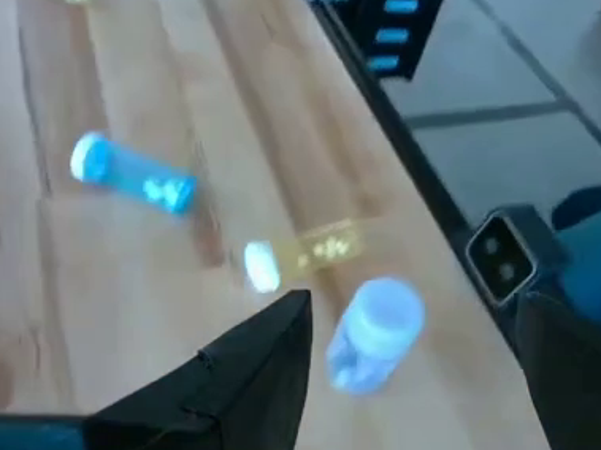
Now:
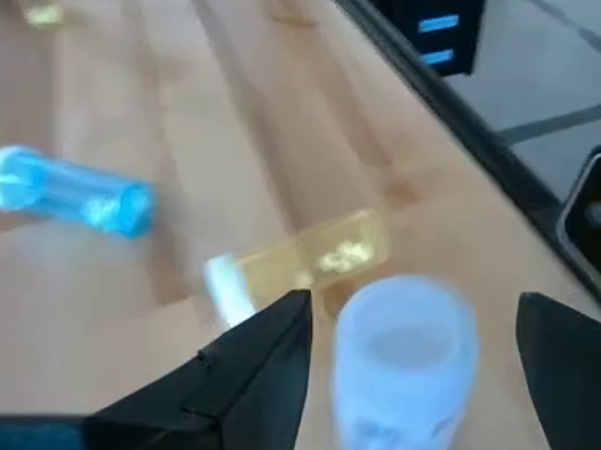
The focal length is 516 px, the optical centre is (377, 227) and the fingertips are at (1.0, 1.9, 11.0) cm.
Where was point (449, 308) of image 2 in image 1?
[412, 299]
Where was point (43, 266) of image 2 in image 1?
[114, 228]
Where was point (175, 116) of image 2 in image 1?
[198, 111]
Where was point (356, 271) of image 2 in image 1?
[339, 260]
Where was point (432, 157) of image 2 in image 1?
[388, 181]
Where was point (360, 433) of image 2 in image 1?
[339, 361]
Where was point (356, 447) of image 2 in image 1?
[335, 368]
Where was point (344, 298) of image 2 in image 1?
[339, 283]
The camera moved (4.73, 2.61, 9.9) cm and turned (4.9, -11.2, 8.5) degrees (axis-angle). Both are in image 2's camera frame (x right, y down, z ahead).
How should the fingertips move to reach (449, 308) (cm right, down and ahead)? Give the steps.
In image 1: (412, 299)
Lens distortion: small
Corrected for the turn = (412, 299) rotated by (-4.9, 11.2, -8.5) degrees = (531, 334)
Disparity in x = 531 - 449 = 82 px
Pixels from centre = 531 - 377 = 154 px
Depth = (focal length * move right - pixels from centre * move ahead) / disparity = (516 * 4.73 - 154 * 9.9) / 82 = (2440.68 - 1524.6) / 82 = 916.08 / 82 = 11.2 cm
Right of the camera = (x - centre x) * depth / focal length = (449 - 377) * 11.2 / 516 = 1.6 cm
Down from the camera = (y - centre y) * depth / focal length = (308 - 227) * 11.2 / 516 = 1.8 cm
From the fingertips = (right, down, depth) - fingertips = (1.6, 1.8, 11.2) - (1.0, 1.9, 11.0) = (0.6, -0.1, 0.2) cm
Between the fingers? yes
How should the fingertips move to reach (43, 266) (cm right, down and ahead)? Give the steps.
In image 1: (114, 228)
Lens distortion: small
Corrected for the turn = (114, 228) rotated by (-4.9, 11.2, -8.5) degrees = (235, 300)
Disparity in x = 235 - 43 = 192 px
Pixels from centre = 235 - 377 = -142 px
Depth = (focal length * move right - pixels from centre * move ahead) / disparity = (516 * 4.73 - (-142) * 9.9) / 192 = (2440.68 - (-1405.8)) / 192 = 3846.48 / 192 = 20.0 cm
Right of the camera: about -13.1 cm
Down from the camera: about 1.6 cm
From the fingertips = (right, down, depth) - fingertips = (-13.1, 1.6, 20.0) - (1.0, 1.9, 11.0) = (-14.1, -0.3, 9.0) cm
Between the fingers? no
